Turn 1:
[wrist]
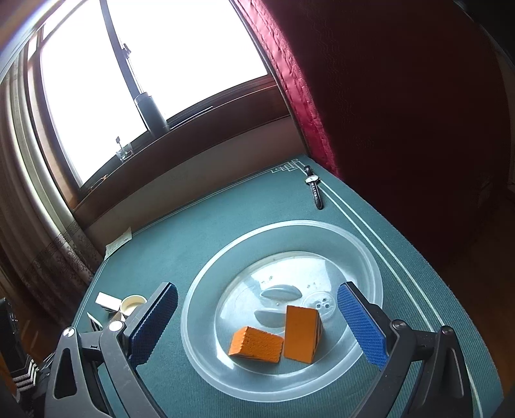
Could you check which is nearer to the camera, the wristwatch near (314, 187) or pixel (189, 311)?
pixel (189, 311)

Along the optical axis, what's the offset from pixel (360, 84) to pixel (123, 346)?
about -0.229 metres

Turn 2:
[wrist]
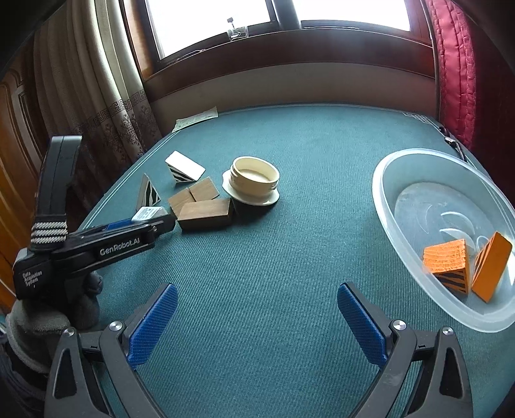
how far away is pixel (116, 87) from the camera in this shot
about 0.462 metres

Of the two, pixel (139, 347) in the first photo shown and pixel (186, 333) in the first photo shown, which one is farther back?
pixel (186, 333) in the first photo shown

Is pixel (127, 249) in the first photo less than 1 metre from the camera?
yes

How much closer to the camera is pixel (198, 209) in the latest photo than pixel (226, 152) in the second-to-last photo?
0.382 metres

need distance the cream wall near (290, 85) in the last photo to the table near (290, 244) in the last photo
about 0.529 metres

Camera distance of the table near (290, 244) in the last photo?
about 0.169 metres

